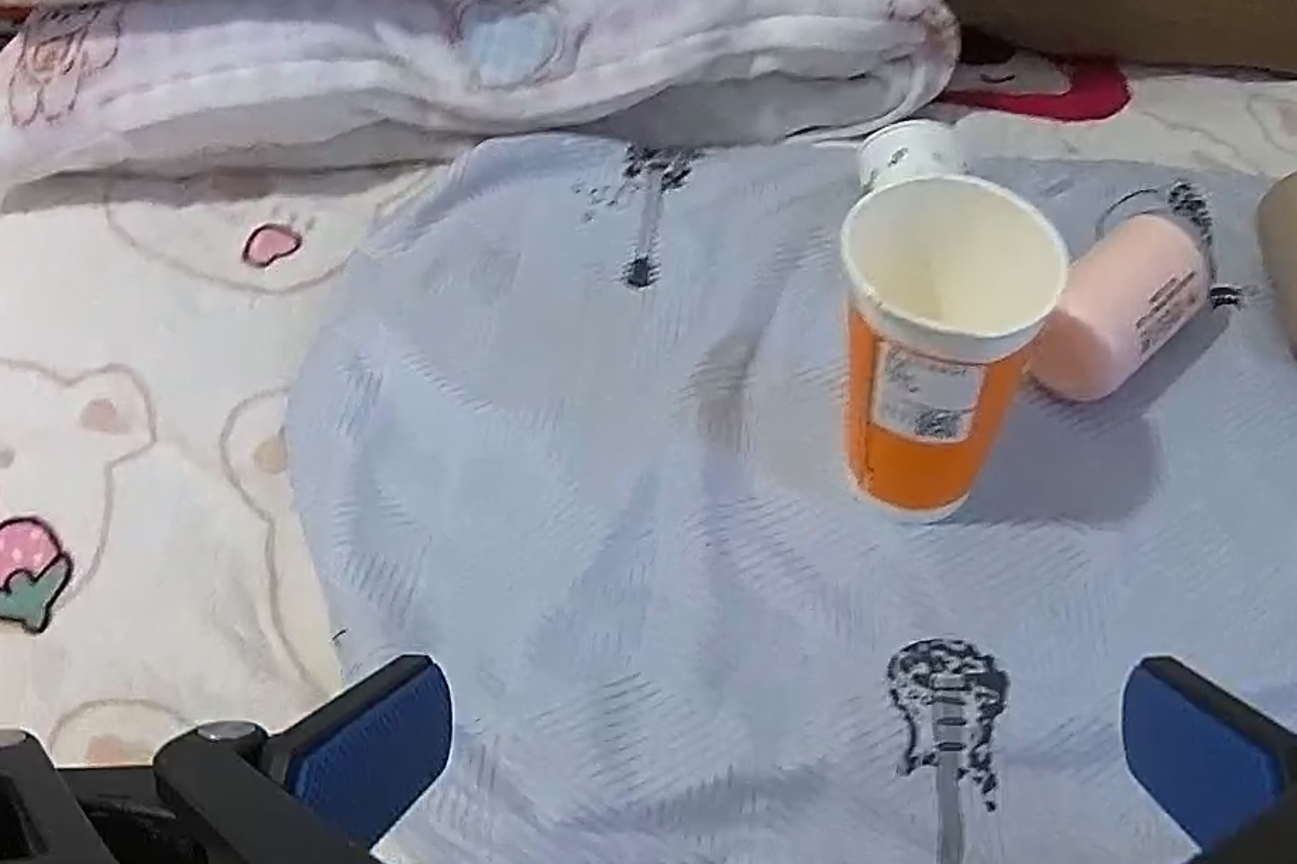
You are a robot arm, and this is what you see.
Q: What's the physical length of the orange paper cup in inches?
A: 5.3 in
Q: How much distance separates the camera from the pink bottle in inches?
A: 19.0 in
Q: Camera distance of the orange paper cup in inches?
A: 15.7 in
